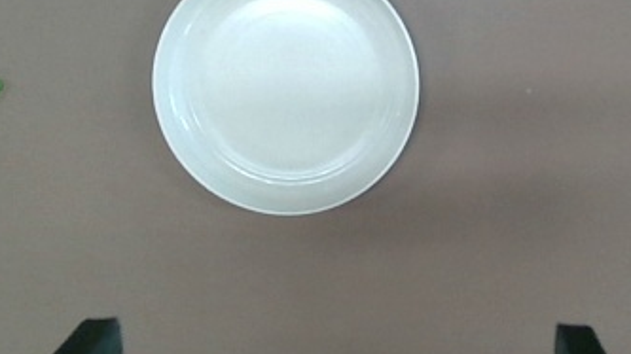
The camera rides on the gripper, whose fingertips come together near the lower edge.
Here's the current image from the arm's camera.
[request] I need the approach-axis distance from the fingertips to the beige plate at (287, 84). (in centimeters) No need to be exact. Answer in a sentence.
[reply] The along-axis distance from the fingertips to the beige plate at (287, 84) works out to 41cm.
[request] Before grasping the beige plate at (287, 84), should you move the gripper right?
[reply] No.
